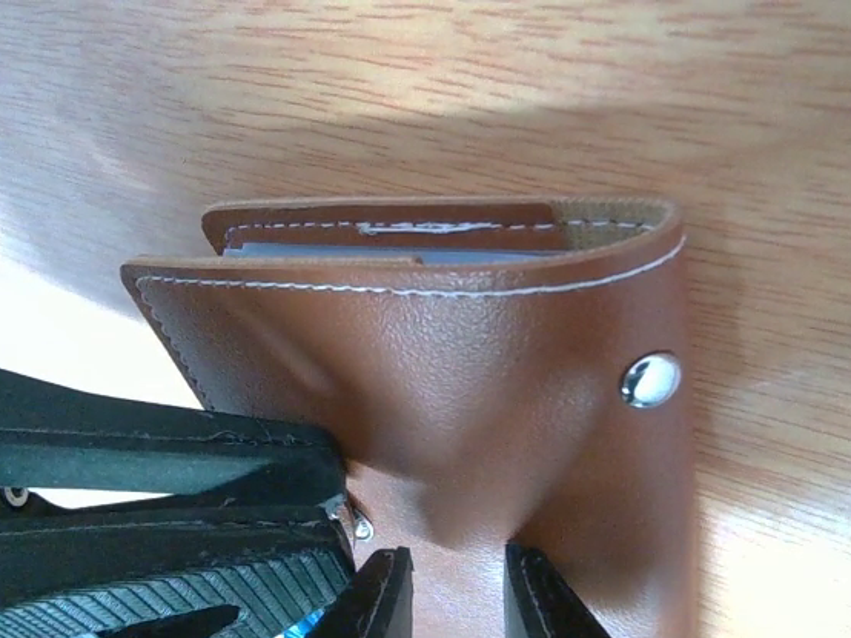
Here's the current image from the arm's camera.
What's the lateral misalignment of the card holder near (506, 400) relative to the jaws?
Right by 0.5 cm.
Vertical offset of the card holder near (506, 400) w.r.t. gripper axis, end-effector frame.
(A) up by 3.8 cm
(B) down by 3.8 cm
(A)
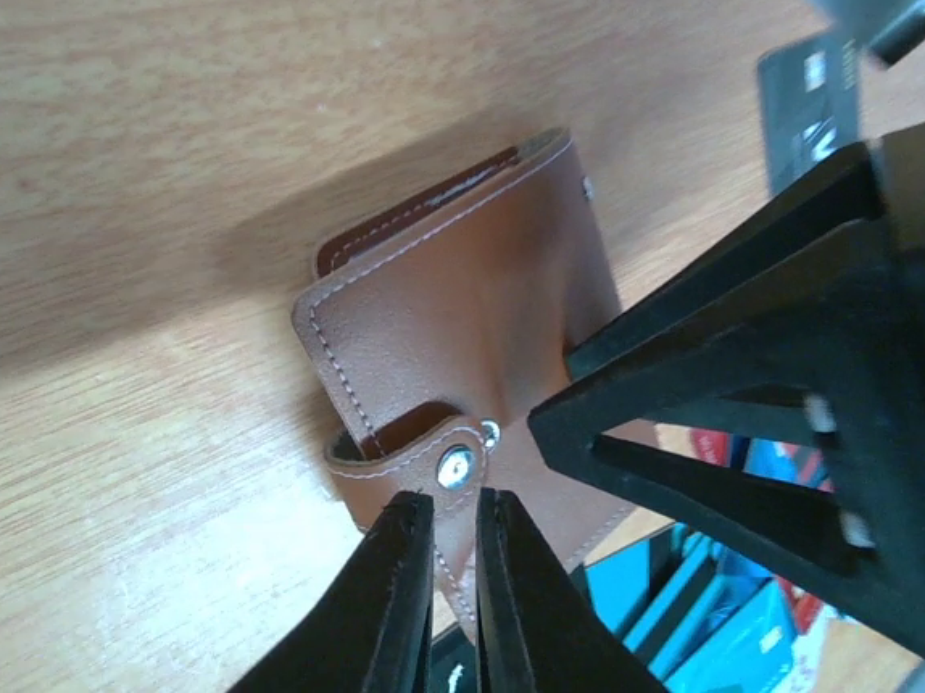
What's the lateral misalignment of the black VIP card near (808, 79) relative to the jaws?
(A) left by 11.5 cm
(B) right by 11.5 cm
(B)
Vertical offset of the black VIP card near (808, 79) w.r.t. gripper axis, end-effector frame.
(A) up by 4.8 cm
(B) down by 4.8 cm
(A)
